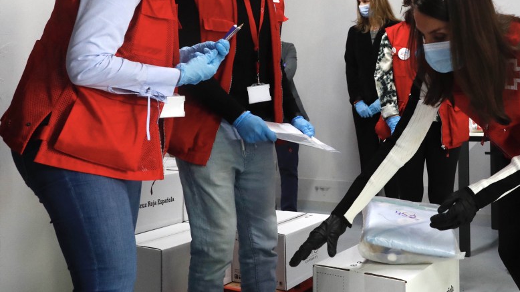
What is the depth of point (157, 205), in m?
2.275
